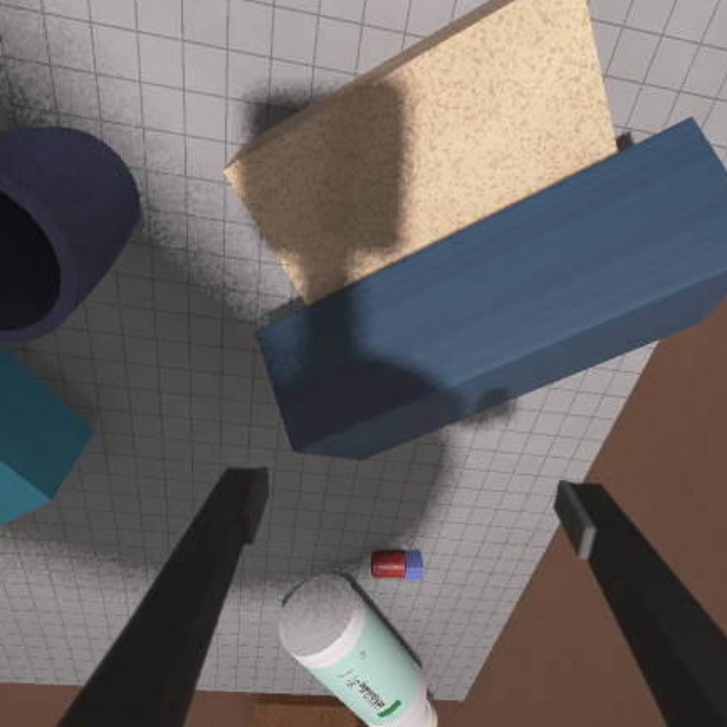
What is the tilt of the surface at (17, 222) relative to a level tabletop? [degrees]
83
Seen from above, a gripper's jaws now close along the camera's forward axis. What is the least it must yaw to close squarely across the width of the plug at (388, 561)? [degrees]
3
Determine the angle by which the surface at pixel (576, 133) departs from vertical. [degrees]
90
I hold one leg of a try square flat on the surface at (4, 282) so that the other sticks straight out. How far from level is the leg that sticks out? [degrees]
2
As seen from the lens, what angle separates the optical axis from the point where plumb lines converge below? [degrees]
32
